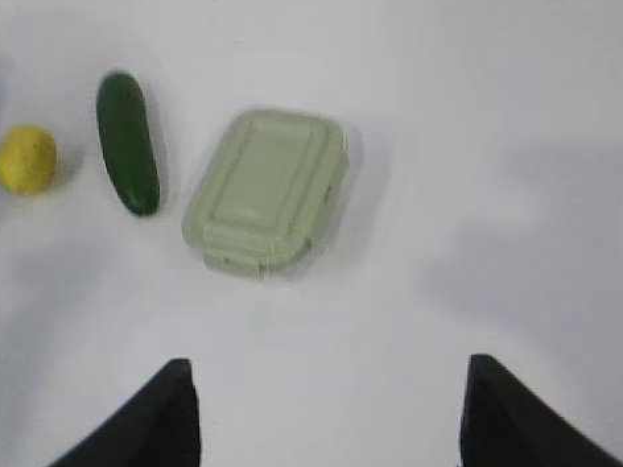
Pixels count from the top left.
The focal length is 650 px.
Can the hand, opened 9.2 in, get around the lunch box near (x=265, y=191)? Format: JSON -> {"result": true}
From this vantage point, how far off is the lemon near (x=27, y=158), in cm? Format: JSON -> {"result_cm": 57}
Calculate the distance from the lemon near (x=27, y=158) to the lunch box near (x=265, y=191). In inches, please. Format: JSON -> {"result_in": 9}
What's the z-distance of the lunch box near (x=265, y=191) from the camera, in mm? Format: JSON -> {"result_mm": 492}
